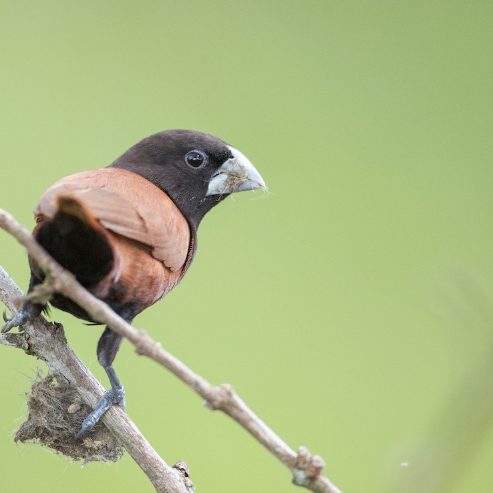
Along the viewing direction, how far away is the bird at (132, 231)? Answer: 20.0 centimetres
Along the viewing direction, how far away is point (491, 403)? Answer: 12.6 centimetres
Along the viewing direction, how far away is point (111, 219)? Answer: 19.4 centimetres
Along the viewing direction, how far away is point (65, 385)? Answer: 21.2 centimetres
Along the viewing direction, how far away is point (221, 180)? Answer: 24.8 centimetres
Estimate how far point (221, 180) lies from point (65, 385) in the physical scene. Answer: 5.9 centimetres
